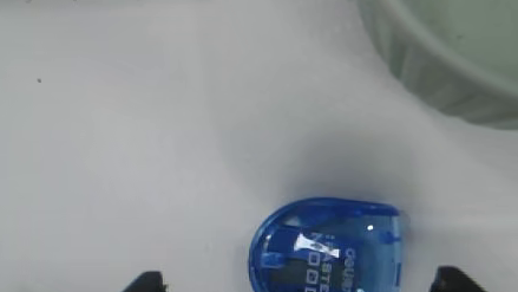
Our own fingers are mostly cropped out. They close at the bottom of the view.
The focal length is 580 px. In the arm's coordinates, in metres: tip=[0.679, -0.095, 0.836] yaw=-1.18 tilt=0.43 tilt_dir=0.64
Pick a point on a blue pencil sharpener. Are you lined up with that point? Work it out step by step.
Blue pencil sharpener: at (325, 264)
Spot straight below the gripper: (305, 260)
Offset right in the image ≈ 0.005 m
Offset up in the image ≈ -0.001 m
Image right, in the arm's axes = (cos(yaw), sin(yaw)) = (cos(-1.18), sin(-1.18)) = (0.381, -0.925)
Image up, in the arm's axes = (-sin(yaw), cos(yaw)) = (0.925, 0.381)
Move = offset right * image right + offset up * image up = 0.005 * (0.381, -0.925) + (-0.001) * (0.925, 0.381) = (0.001, -0.005) m
New position = tip + move = (0.679, -0.095) + (0.001, -0.005) = (0.680, -0.100) m
Length of the move = sqrt(0.001^2 + (-0.005)^2) = 0.005 m
Lined up (within 0.02 m)? 0.005 < 0.02, so yes
